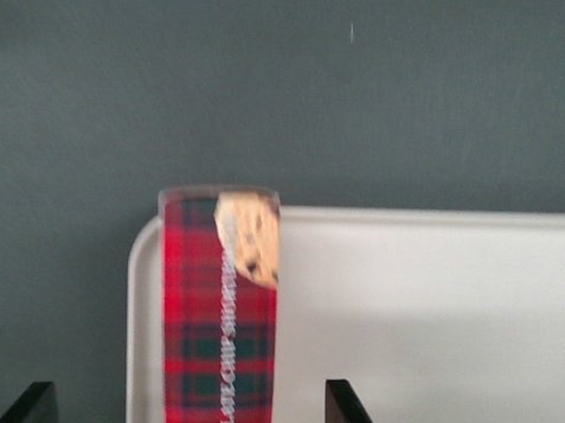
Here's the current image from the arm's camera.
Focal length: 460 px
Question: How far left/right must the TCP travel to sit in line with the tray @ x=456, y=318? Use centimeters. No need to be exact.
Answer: Right by 14 centimeters

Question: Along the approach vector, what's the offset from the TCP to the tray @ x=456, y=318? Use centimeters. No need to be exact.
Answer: ~8 centimeters

